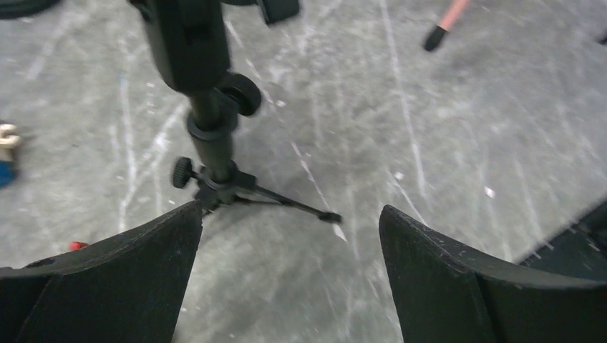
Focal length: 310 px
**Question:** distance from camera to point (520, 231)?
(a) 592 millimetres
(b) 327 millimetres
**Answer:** b

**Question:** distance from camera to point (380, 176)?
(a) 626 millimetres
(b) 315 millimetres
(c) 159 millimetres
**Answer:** b

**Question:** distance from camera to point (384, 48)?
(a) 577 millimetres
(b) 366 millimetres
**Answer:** b

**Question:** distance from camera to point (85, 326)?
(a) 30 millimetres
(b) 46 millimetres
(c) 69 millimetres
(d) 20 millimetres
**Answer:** c

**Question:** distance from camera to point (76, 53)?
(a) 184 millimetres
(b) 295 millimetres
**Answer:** b

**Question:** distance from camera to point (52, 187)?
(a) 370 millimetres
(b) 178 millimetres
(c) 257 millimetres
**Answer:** c

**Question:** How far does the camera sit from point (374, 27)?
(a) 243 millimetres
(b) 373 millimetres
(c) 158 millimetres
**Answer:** b

